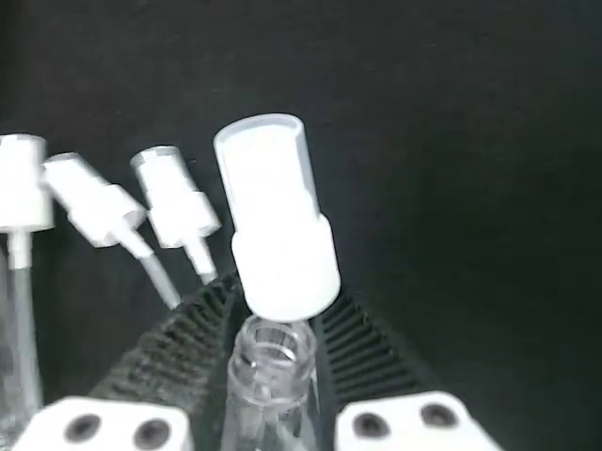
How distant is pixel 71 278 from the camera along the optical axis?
0.641 ft

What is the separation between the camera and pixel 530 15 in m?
0.192

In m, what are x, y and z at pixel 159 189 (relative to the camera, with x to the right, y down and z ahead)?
(-0.058, -0.013, 0.181)

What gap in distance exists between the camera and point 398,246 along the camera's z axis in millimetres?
188

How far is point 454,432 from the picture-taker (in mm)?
75

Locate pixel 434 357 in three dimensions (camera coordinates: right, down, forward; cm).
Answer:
(6.0, 5.9, 18.4)

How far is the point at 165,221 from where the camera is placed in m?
0.180

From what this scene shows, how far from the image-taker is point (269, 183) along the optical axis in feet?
0.351

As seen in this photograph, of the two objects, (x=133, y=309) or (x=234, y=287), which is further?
(x=133, y=309)

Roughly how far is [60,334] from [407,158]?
17.6 cm

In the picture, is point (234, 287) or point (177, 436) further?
point (234, 287)

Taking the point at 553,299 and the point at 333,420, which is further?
the point at 553,299

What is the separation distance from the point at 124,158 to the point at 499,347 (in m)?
0.187

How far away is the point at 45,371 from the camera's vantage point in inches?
7.60

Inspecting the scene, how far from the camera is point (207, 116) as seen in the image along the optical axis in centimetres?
19.7

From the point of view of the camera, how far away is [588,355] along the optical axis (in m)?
0.181

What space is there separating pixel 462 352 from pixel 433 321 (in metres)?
0.018

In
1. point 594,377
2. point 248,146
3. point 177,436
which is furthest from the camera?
point 594,377

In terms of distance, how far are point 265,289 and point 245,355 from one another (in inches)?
0.87

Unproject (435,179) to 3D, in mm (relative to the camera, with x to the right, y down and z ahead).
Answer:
(62, -18, 190)

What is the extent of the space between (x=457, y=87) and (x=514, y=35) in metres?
0.035

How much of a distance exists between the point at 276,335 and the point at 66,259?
127 millimetres

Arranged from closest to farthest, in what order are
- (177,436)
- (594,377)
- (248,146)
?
(177,436)
(248,146)
(594,377)
